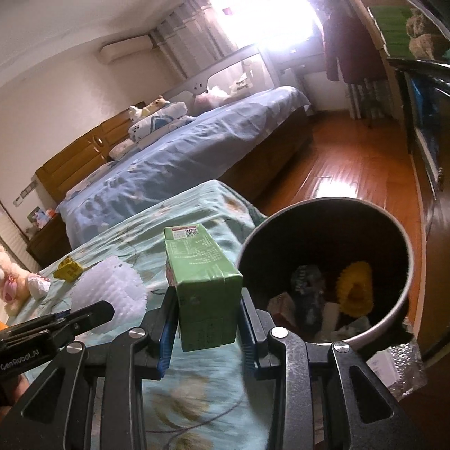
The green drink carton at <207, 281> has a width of 3 centimetres.
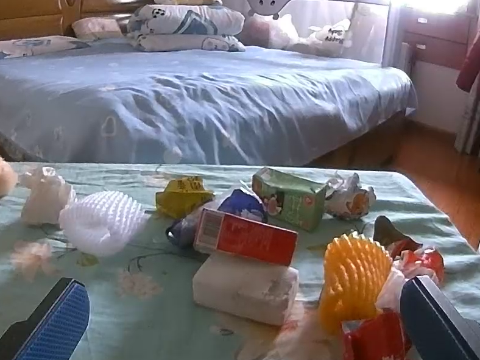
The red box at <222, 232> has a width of 4 centimetres.
